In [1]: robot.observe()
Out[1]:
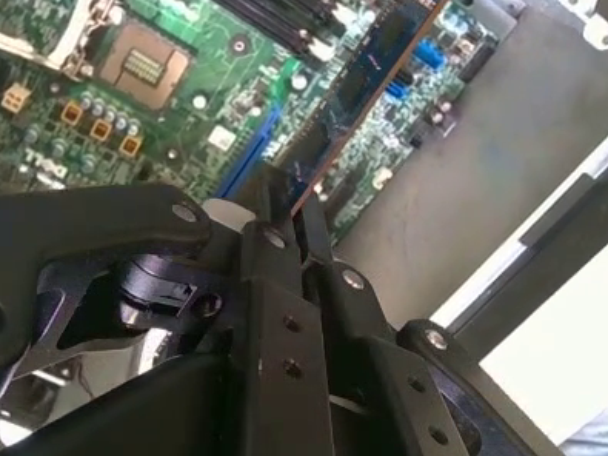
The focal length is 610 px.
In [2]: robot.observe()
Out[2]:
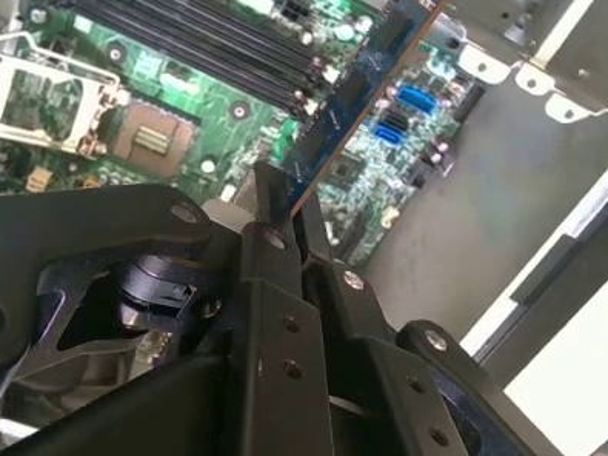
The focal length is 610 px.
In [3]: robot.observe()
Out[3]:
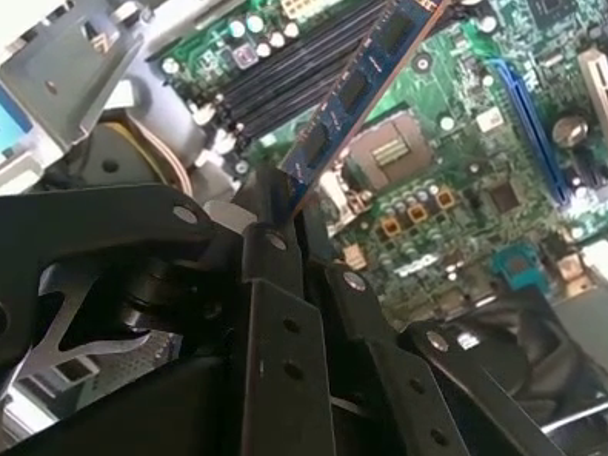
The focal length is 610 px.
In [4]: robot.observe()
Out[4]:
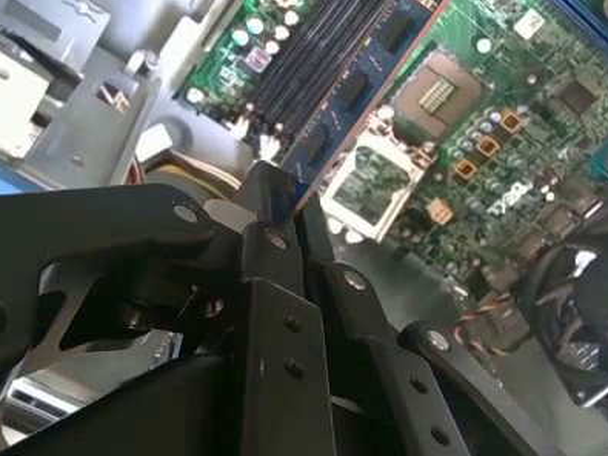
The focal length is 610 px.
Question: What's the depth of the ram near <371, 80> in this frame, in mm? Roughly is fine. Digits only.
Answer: 138

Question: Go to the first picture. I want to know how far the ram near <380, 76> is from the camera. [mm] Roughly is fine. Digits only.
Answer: 137

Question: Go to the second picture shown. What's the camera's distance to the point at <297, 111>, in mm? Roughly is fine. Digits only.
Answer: 341

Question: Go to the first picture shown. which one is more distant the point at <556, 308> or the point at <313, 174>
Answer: point at <556, 308>

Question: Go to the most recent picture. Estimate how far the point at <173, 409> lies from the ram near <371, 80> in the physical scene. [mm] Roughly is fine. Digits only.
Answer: 89

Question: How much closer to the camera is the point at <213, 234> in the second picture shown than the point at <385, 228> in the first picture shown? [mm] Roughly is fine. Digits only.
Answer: 238

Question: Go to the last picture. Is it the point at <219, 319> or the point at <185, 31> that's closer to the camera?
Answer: point at <219, 319>

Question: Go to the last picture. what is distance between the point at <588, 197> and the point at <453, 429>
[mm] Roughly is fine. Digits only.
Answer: 332

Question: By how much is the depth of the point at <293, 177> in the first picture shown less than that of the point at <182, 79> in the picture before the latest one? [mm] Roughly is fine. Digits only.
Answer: 187

